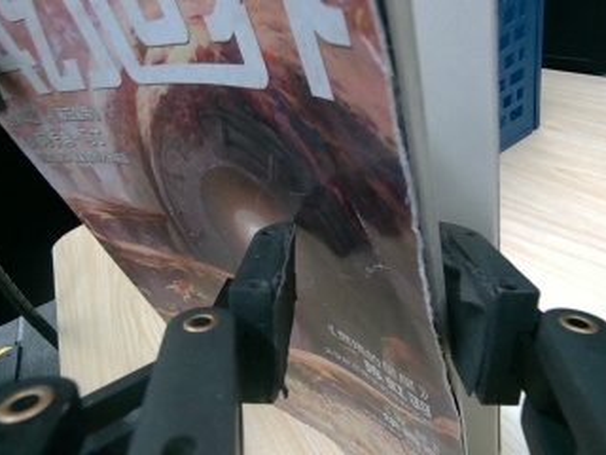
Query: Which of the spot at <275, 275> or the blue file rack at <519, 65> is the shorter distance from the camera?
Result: the spot at <275, 275>
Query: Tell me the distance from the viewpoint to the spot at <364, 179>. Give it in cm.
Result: 8.5 centimeters
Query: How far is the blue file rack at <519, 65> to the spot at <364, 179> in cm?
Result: 33.6 centimeters
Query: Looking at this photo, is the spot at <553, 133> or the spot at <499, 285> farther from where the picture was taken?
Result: the spot at <553, 133>
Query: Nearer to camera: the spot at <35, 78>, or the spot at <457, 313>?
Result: the spot at <457, 313>
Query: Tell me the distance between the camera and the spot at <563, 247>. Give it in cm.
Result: 27.6 centimeters
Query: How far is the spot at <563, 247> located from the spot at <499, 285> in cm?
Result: 25.5 centimeters
